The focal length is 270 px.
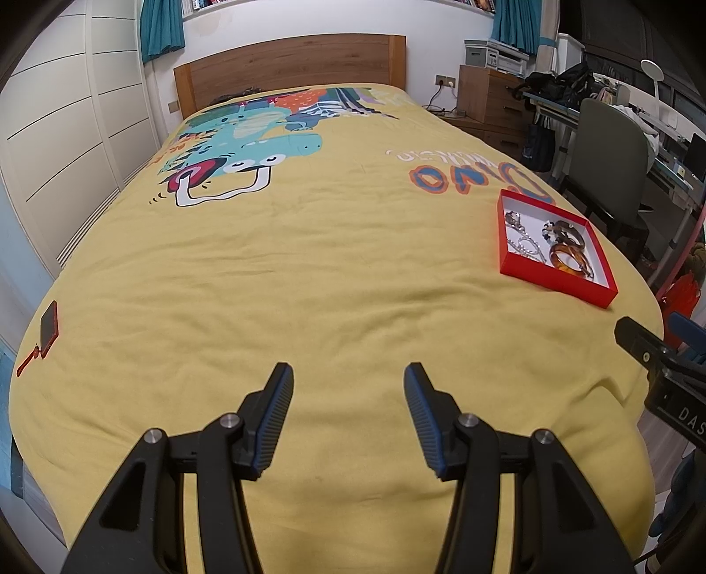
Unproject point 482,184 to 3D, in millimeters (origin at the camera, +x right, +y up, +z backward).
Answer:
(280, 236, -485)

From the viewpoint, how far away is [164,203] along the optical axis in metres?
0.52

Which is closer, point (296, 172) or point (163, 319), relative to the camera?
point (163, 319)

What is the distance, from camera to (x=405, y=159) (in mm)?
565

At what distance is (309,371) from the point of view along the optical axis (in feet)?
0.82

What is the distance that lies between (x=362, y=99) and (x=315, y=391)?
4.709 ft

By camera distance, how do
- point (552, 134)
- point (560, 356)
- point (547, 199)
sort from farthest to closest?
point (552, 134)
point (547, 199)
point (560, 356)

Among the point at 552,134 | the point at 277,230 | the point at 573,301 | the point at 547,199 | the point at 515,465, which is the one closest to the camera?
the point at 515,465

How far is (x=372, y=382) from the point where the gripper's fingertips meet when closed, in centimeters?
11.7

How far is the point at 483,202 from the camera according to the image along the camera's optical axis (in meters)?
0.45

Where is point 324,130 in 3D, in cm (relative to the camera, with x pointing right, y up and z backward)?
(-8.5, 56.1, -78.7)

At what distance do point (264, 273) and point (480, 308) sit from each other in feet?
0.89

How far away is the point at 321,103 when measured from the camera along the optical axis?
112.1 centimetres

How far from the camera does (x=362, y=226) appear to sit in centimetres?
39.0

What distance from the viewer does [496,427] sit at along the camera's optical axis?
0.19 meters

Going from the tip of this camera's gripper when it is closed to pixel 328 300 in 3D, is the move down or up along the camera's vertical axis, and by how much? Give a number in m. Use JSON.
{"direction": "up", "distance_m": 0.031}

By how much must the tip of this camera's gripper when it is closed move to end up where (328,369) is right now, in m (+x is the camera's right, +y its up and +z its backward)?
(-0.020, -0.034, -0.120)

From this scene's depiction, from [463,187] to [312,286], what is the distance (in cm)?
38.0

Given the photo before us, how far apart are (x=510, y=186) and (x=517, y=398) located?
0.47m

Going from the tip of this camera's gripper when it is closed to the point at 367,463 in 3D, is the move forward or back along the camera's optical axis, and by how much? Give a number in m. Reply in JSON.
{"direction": "forward", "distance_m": 0.057}

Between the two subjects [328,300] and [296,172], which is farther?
[296,172]

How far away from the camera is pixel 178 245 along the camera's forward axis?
39.2 cm

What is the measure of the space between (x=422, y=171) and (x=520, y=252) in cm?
28.2

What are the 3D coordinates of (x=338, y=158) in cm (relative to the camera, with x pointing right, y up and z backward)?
(-2.5, 32.4, -57.6)

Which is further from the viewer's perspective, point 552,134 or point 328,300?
point 552,134

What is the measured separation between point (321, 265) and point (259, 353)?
136 mm

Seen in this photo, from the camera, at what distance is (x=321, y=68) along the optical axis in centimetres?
129.4
